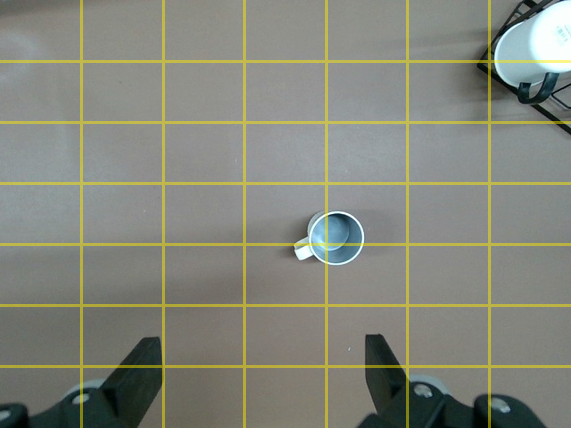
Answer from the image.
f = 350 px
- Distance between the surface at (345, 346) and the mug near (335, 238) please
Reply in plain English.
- Roughly 205 millimeters in a straight line.
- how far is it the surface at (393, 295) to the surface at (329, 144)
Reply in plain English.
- About 296 millimeters, straight-line.
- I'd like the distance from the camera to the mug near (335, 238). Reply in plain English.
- 616 millimeters.
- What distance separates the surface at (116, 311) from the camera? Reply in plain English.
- Its depth is about 636 millimeters.
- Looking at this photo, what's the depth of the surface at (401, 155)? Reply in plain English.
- Estimated at 606 millimeters.
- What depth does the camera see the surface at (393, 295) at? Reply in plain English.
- I'd say 630 millimeters.
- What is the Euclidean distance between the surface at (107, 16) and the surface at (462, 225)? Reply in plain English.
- Estimated: 719 millimeters.
